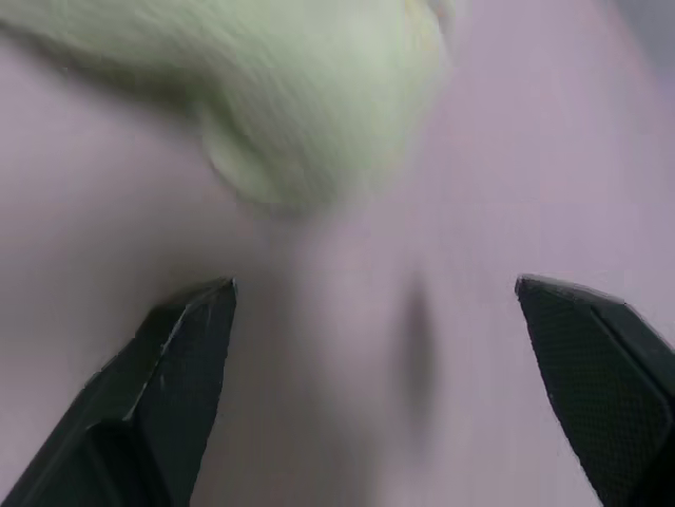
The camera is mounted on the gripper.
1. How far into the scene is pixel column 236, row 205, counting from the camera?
0.105 meters
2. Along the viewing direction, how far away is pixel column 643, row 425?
0.062 meters
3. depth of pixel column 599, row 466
0.072 meters
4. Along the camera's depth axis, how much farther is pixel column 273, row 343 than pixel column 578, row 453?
0.025 meters
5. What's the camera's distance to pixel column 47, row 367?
0.072 meters
